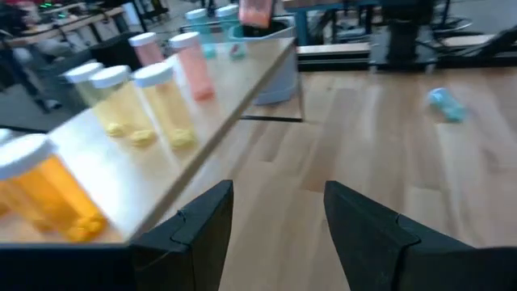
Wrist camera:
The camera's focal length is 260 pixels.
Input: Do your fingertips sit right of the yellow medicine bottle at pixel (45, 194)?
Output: yes
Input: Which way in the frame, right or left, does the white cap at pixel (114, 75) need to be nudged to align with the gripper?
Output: right
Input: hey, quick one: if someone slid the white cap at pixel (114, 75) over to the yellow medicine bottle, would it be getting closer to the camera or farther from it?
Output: closer
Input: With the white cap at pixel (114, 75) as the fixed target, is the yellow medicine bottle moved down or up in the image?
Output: up
